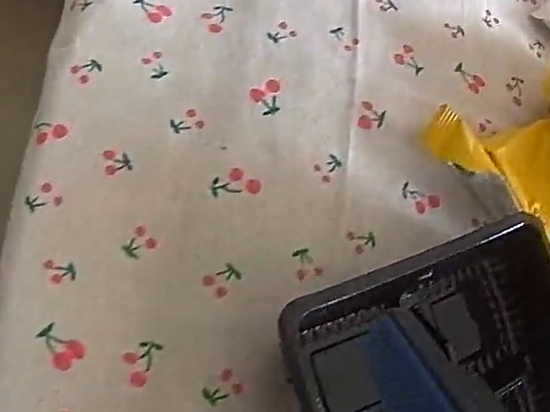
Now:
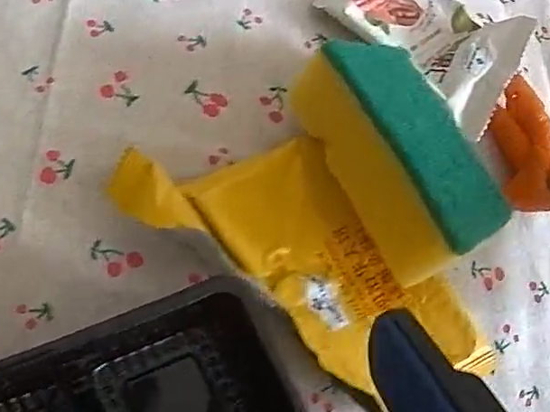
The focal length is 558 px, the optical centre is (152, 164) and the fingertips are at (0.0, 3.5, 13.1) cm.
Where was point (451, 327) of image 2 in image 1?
out of view
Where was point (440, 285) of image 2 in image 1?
out of view
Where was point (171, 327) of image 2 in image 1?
[482, 254]
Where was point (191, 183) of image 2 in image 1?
[485, 141]
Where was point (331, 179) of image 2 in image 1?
out of view
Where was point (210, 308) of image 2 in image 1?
[512, 239]
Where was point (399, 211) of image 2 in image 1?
out of view
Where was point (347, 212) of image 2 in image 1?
out of view
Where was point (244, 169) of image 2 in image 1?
[512, 136]
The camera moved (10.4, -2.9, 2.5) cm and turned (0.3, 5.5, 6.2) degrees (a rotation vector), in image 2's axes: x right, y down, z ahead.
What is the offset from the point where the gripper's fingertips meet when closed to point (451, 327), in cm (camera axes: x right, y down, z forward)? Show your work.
Same point in image 1: out of view, so can't triangulate
Estimated depth ≈ 17.8 cm
Right of the camera ≈ 11.0 cm
Down from the camera ≈ 6.0 cm
Offset = (right, down, depth) - fingertips = (11.0, 6.0, 17.8) - (0.0, 3.5, 13.1) = (11.0, 2.5, 4.7) cm
Is that point where the fingertips would close? no
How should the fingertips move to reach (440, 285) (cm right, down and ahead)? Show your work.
Same point in image 1: out of view, so can't triangulate
Estimated depth ≈ 18.6 cm
Right of the camera ≈ 10.8 cm
Down from the camera ≈ 4.6 cm
Offset = (right, down, depth) - fingertips = (10.8, 4.6, 18.6) - (0.0, 3.5, 13.1) = (10.8, 1.1, 5.5) cm
Is that point where the fingertips would close? no
